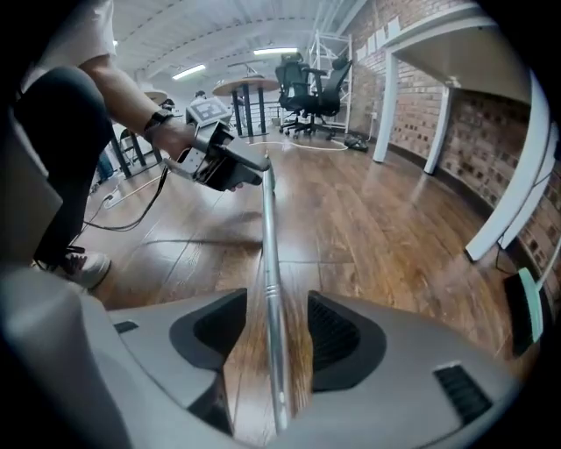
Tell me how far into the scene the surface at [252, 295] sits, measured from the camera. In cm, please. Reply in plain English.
From the lens, the surface at [252, 295] is about 17.5 cm away.
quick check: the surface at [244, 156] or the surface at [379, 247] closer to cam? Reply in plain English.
Out of the surface at [244, 156] and the surface at [379, 247], closest to the camera is the surface at [244, 156].
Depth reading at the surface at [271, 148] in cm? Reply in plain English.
The camera's distance to the surface at [271, 148] comes out to 86.6 cm.
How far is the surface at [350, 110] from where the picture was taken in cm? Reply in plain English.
In this image, the depth of the surface at [350, 110] is roughly 169.9 cm.
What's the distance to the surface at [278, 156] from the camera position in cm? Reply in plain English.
The surface at [278, 156] appears at a camera distance of 69.0 cm.
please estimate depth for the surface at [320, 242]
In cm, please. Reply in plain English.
The surface at [320, 242] has a depth from the camera of 24.3 cm.
